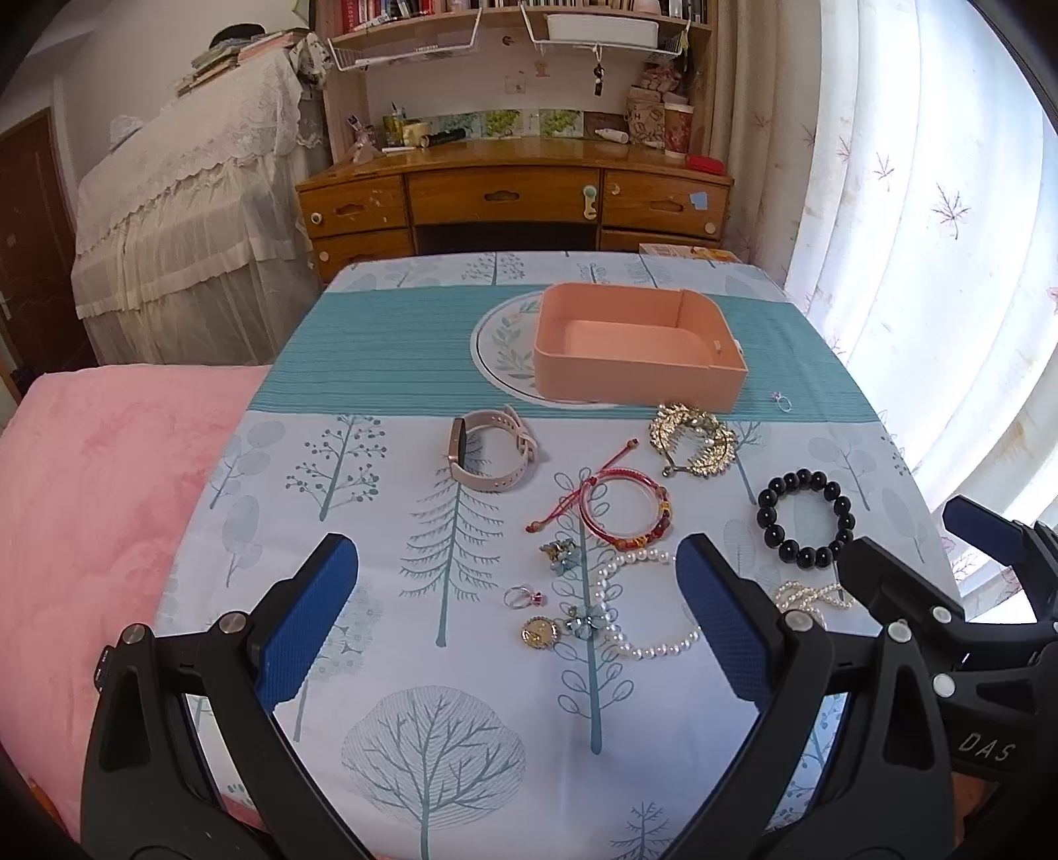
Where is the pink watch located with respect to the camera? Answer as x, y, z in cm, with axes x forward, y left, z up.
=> (30.6, 2.9, -0.3)
